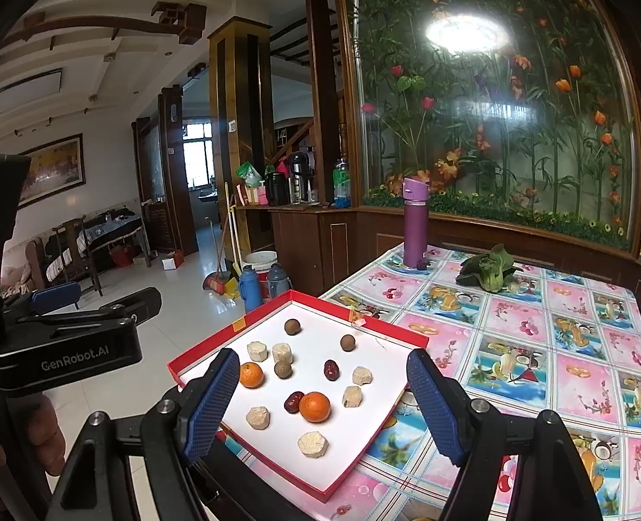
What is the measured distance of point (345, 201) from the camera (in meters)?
1.587

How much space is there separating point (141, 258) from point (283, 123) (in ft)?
12.824

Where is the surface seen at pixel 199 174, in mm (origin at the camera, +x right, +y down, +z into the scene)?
(-2471, -1800, 4926)

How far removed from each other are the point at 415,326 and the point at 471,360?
0.114 m

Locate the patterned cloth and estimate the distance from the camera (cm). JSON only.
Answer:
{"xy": [544, 355], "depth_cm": 28.0}

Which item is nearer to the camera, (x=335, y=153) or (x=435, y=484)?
(x=435, y=484)

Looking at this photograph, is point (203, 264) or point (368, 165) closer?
point (368, 165)

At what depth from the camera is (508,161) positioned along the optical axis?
3.449 ft

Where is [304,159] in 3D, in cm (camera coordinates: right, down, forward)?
(-11.6, -73.4, 185.5)

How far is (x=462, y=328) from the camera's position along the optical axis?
0.384m

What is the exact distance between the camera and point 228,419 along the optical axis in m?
0.243

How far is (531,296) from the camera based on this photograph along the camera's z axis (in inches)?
17.53

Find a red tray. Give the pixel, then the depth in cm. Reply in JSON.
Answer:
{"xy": [361, 321], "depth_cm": 38.0}

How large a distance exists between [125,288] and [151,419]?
321.1 centimetres

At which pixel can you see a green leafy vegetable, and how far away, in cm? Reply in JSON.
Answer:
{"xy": [489, 268], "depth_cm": 46.3}

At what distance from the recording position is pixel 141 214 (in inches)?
155.80

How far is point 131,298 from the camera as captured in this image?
0.397 feet

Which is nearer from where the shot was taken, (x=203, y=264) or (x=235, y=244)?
(x=235, y=244)

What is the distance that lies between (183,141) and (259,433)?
3781 mm

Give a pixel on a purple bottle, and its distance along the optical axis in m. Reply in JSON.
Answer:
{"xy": [414, 223], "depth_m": 0.601}

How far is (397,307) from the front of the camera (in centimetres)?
46.7
